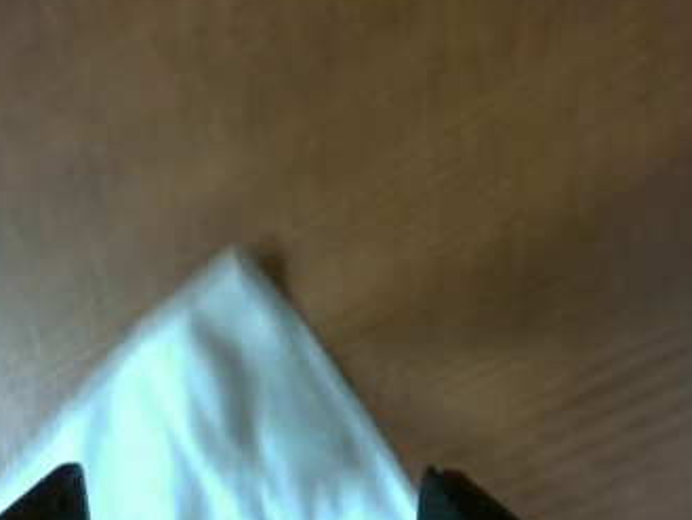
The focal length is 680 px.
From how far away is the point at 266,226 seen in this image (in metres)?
0.127

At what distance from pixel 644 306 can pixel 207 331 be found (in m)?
0.077

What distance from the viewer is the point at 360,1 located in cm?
12.3

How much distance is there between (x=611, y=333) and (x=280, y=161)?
2.54 inches

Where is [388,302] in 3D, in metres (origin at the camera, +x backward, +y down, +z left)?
(-0.125, 0.008, -0.007)

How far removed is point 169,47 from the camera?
0.128 m

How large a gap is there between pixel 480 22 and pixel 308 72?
0.102 feet

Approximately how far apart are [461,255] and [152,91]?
6.6cm

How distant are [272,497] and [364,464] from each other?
1.9cm

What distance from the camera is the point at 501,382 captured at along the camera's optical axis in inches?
4.84

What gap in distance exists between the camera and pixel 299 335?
5.00 inches

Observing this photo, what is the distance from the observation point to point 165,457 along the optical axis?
0.431 ft

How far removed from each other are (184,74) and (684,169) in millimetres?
89

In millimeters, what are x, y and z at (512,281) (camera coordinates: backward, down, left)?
(-122, 4, -28)

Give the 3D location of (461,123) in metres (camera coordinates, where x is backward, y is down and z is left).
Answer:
(-0.122, -0.024, -0.020)

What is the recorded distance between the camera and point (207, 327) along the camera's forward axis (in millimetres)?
129

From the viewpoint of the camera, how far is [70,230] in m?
0.132

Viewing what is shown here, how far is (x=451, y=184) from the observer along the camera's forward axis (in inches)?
4.82
